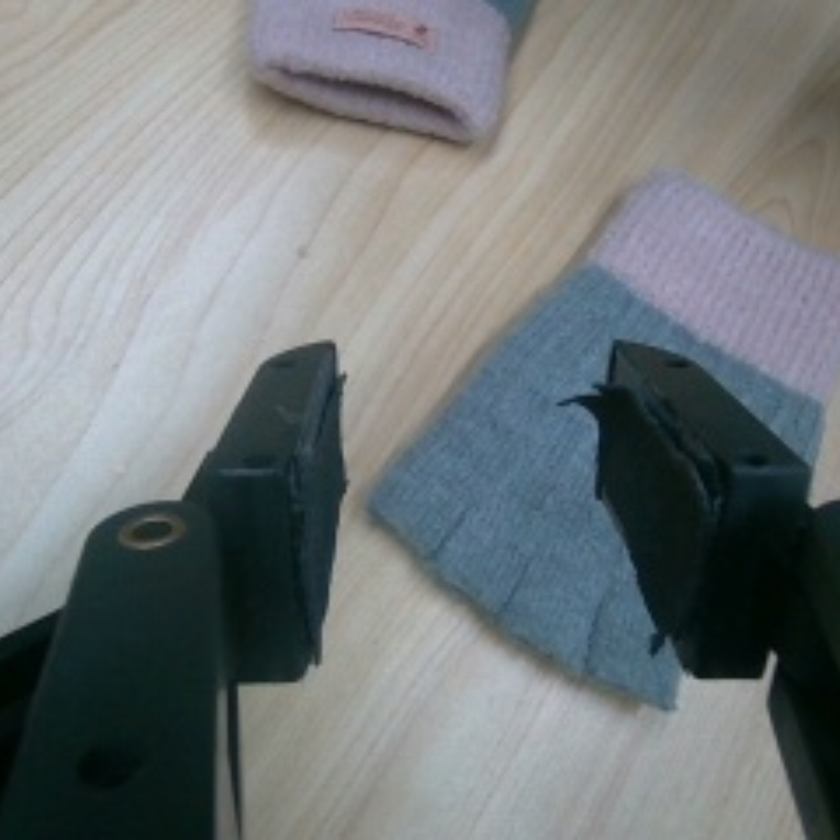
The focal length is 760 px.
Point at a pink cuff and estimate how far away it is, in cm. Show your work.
Location: (393, 61)
Edge pixels: (257, 71), (505, 71)
Span in pixels = 505 - 257 = 248 px
Actual span ~ 7.9 cm
Distance from the camera = focal length * actual span / span in pixels = 760 * 7.9 / 248 = 24.2 cm
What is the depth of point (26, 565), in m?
0.18
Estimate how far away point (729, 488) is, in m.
0.08
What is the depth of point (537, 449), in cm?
20.7
